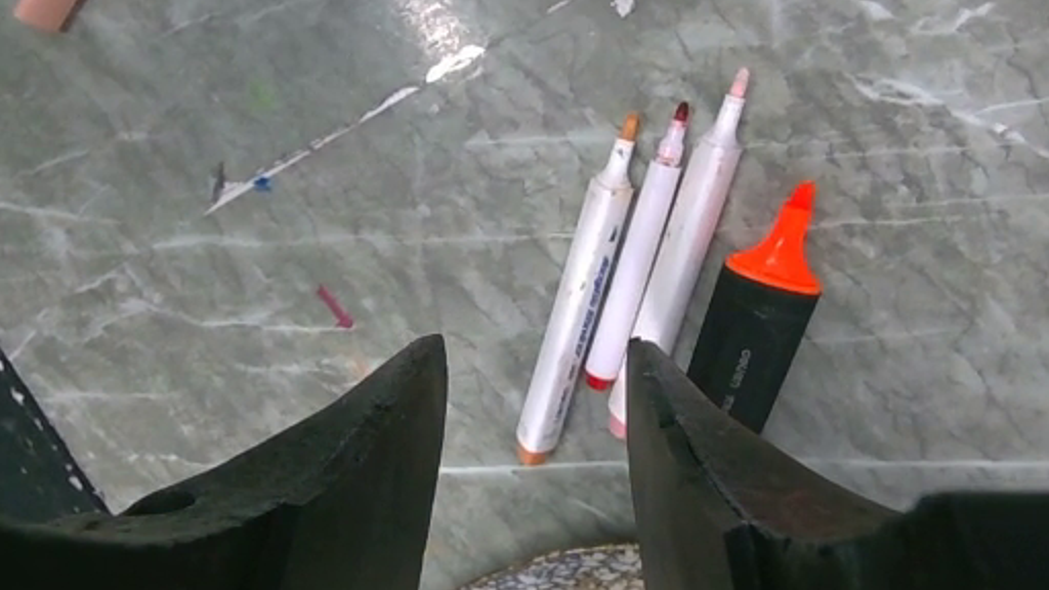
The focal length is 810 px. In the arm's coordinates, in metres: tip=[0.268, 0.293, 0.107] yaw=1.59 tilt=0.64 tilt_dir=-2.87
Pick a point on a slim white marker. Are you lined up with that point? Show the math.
Slim white marker: pixel (593, 253)
Going straight down, the gripper lands at: (598, 250)
Gap right in the picture ~ -0.001 m
Gap up in the picture ~ -0.001 m
Picture right, in the arm's axes = (cos(yaw), sin(yaw)) = (cos(1.59), sin(1.59)) = (-0.019, 1.000)
Picture up, in the arm's axes = (-sin(yaw), cos(yaw)) = (-1.000, -0.019)
Move = gap right * picture right + gap up * picture up = -0.001 * (-0.019, 1.000) + (-0.001) * (-1.000, -0.019) = (0.001, -0.001) m
Goal = tip + move = (0.268, 0.293) + (0.001, -0.001) = (0.269, 0.292) m
Length of the move = sqrt(0.001**2 + (-0.001)**2) = 0.001 m
Lined up (within 0.02 m)? 0.001 < 0.02, so yes
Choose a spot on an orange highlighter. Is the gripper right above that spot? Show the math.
Orange highlighter: pixel (765, 291)
Going straight down, the gripper lands at: (598, 250)
Gap right in the picture ~ 0.047 m
Gap up in the picture ~ -0.009 m
Picture right, in the arm's axes = (cos(yaw), sin(yaw)) = (cos(1.59), sin(1.59)) = (-0.019, 1.000)
Picture up, in the arm's axes = (-sin(yaw), cos(yaw)) = (-1.000, -0.019)
Move = gap right * picture right + gap up * picture up = 0.047 * (-0.019, 1.000) + (-0.009) * (-1.000, -0.019) = (0.008, 0.047) m
Goal = tip + move = (0.268, 0.293) + (0.008, 0.047) = (0.276, 0.340) m
Length of the move = sqrt(0.008**2 + 0.047**2) = 0.048 m
Lined up (within 0.02 m)? 0.048 >= 0.02, so no
